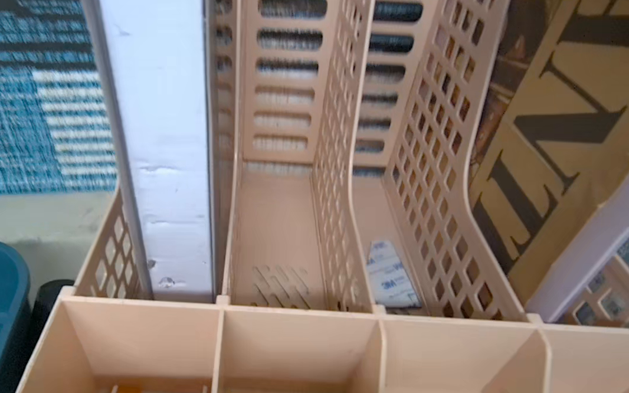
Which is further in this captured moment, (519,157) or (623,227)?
(519,157)

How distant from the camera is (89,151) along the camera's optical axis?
15.97 inches

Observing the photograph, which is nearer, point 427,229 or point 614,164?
point 614,164

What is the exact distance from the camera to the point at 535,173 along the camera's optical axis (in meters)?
0.243

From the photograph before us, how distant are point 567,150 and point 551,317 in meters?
0.079

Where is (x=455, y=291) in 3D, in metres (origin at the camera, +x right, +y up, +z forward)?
(0.098, -0.065, 0.300)

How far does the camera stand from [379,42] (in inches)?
15.45

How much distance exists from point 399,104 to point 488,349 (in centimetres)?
25.4

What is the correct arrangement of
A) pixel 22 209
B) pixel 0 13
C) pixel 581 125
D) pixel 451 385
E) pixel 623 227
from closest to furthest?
pixel 623 227, pixel 581 125, pixel 451 385, pixel 0 13, pixel 22 209

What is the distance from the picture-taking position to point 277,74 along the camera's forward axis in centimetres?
40.4

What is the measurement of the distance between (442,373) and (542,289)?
0.219 ft

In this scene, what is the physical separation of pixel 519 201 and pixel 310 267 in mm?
165

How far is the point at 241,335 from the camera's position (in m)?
0.202

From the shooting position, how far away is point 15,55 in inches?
13.55

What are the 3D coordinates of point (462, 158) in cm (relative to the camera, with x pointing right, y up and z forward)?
(10.1, 2.2, 31.2)

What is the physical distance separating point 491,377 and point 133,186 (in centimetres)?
22.9

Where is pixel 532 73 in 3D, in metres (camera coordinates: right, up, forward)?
(0.116, 0.060, 0.255)

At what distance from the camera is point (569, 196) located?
218 millimetres

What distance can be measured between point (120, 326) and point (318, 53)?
29.3 centimetres

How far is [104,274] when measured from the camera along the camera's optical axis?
0.739ft

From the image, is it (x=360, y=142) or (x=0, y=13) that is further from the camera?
(x=360, y=142)

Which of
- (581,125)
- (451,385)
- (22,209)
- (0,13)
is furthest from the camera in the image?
(22,209)

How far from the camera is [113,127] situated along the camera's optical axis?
183 mm
